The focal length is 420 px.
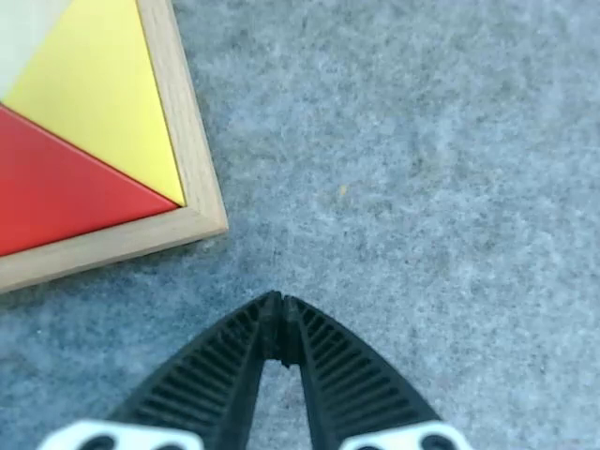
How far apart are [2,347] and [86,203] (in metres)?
0.054

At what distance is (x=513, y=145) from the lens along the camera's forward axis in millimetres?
145

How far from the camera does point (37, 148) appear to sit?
132mm

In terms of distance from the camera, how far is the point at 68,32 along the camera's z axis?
0.138 meters

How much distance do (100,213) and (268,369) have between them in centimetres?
7.1

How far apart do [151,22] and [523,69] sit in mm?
128

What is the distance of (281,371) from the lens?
13.4cm

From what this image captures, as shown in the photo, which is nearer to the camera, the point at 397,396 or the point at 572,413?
the point at 397,396

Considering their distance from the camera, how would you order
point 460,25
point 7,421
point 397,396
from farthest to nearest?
point 460,25 → point 7,421 → point 397,396

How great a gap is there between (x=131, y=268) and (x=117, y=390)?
3.8cm

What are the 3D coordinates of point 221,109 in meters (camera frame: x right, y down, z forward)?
(-0.031, -0.040, 0.145)

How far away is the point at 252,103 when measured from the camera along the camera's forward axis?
14.6 centimetres

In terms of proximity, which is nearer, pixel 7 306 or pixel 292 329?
pixel 292 329

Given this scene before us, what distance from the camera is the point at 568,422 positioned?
0.437ft

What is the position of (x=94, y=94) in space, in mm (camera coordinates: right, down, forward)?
(-69, -42, 136)

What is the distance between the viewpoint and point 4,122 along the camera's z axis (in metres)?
0.133

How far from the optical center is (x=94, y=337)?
13.5 cm

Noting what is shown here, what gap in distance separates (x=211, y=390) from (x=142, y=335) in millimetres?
57

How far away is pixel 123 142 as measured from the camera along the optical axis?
0.439 feet

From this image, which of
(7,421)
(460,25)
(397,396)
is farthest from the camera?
(460,25)

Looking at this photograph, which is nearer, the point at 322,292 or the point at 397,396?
the point at 397,396

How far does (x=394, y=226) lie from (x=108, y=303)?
0.315 feet

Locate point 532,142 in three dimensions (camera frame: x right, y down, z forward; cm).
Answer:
(7.6, -2.8, 14.5)
